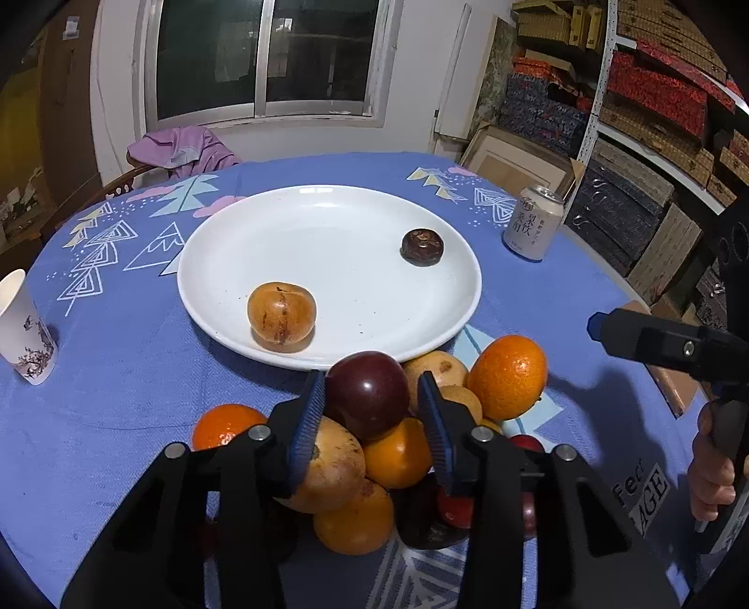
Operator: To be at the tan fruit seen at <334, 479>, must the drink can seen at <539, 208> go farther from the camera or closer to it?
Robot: closer
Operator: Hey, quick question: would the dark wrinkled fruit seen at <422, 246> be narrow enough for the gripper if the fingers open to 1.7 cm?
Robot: No.
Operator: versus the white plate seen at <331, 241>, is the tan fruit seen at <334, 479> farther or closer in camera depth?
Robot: closer
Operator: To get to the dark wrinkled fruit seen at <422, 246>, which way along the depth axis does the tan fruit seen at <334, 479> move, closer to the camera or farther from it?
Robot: farther
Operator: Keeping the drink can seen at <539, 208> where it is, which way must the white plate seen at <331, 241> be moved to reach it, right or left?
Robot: right
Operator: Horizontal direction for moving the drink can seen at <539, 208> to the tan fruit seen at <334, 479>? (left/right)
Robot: left
